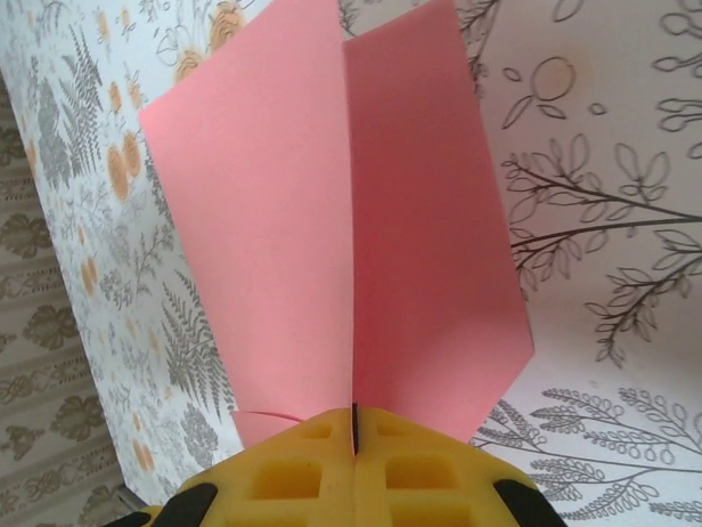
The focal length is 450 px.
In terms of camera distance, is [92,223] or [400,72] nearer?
[400,72]

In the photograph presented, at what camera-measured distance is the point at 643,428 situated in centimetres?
9.8

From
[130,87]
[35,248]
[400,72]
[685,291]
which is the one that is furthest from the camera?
[35,248]

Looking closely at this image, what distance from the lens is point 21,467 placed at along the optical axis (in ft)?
1.990

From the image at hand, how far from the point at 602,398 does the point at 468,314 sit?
0.036 metres

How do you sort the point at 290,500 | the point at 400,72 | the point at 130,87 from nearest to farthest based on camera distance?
the point at 290,500
the point at 400,72
the point at 130,87

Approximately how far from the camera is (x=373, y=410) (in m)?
0.088

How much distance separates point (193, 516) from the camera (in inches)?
2.17

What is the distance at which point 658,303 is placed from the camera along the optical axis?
90 millimetres

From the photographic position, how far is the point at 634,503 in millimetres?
104

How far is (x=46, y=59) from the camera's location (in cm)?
40.3

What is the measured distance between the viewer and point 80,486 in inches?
25.36

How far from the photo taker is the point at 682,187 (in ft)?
0.273

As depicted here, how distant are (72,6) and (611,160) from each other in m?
0.378

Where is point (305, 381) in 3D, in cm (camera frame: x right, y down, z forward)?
(-1.6, 4.1, 15.6)

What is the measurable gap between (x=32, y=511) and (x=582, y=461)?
760 millimetres

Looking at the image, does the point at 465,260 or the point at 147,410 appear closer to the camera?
the point at 465,260

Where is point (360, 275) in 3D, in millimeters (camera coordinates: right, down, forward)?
(3, 3, 118)

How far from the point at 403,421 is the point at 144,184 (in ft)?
0.868

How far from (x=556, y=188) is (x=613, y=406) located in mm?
52

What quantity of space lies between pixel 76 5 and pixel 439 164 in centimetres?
33.0

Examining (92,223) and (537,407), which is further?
(92,223)

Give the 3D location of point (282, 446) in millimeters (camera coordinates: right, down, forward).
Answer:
(-11, 30, 73)
